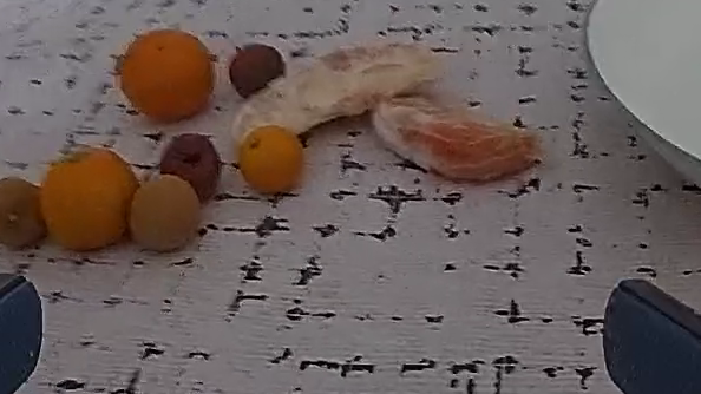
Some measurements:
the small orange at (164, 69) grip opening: 4 cm.
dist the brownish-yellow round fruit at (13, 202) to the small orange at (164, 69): 9 cm.
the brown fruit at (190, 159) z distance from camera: 33 cm.
